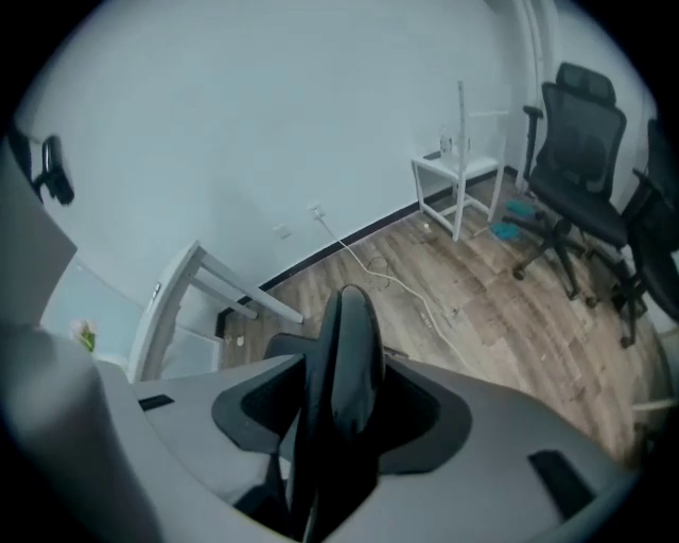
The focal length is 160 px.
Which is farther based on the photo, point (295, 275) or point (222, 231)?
point (295, 275)

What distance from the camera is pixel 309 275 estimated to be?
49.66 inches

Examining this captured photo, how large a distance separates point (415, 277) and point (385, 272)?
0.619 ft

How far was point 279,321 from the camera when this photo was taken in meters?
1.132

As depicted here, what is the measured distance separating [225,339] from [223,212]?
115.4 centimetres

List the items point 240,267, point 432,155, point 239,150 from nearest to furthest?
1. point 239,150
2. point 432,155
3. point 240,267

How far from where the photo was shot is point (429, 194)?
1.092m

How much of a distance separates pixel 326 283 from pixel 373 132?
1007 millimetres

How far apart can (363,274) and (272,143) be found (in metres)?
0.926

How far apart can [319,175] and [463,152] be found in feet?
2.420

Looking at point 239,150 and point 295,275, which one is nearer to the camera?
point 239,150

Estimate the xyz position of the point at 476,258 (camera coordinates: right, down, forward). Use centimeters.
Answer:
(82.5, -10.8, 79.1)

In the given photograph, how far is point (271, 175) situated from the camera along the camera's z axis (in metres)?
0.758

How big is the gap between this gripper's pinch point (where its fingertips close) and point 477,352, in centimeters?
85.0

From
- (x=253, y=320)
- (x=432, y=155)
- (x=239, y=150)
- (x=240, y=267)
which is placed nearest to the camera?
(x=239, y=150)

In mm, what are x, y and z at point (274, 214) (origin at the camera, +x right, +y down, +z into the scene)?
(-412, -386, 932)

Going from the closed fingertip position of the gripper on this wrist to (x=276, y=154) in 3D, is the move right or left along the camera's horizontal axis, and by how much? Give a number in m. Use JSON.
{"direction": "left", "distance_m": 0.323}

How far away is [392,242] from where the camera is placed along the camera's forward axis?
3.642 feet

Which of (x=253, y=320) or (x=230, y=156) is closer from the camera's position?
(x=230, y=156)

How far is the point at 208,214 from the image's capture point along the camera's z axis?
0.784m

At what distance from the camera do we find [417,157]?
836 mm

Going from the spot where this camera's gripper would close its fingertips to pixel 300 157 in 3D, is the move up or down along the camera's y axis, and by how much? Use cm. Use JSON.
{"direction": "up", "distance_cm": 69.1}

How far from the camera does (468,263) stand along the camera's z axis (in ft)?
2.624

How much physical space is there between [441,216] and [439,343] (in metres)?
0.813

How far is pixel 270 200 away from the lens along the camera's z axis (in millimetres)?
861

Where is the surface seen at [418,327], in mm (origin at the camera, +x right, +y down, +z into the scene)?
(401, 261, 750)

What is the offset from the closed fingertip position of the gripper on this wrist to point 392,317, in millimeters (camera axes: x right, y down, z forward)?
(290, 173, 727)
